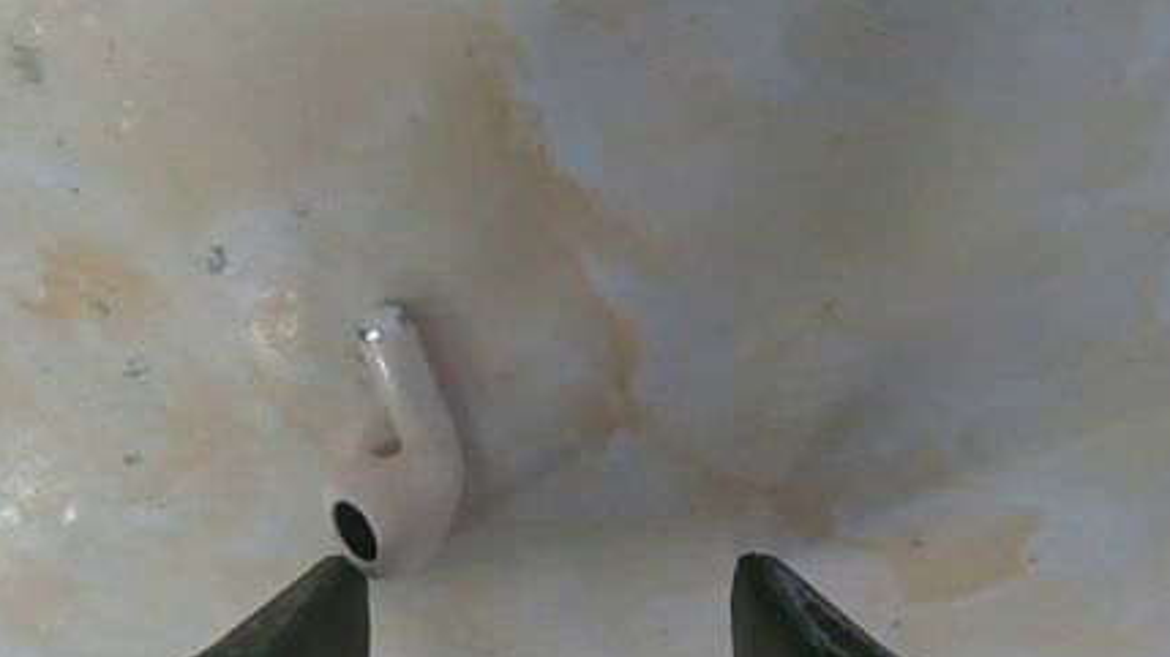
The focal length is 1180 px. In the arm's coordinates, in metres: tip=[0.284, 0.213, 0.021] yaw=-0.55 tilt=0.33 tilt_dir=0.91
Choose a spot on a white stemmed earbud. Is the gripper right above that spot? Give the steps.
White stemmed earbud: pixel (391, 494)
Where the gripper would land: (549, 547)
Error right in the image ≈ -0.019 m
Error up in the image ≈ 0.010 m
Image right, in the arm's axes = (cos(yaw), sin(yaw)) = (cos(-0.55), sin(-0.55)) = (0.853, -0.523)
Image up, in the arm's axes = (-sin(yaw), cos(yaw)) = (0.523, 0.853)
Move = error right × image right + error up × image up = -0.019 × (0.853, -0.523) + 0.010 × (0.523, 0.853) = (-0.011, 0.018) m
Goal = tip + move = (0.284, 0.213) + (-0.011, 0.018) = (0.273, 0.231) m
Length of the move = √((-0.011)² + 0.018²) = 0.021 m
Lined up (within 0.02 m)? 0.021 ≥ 0.02, so no
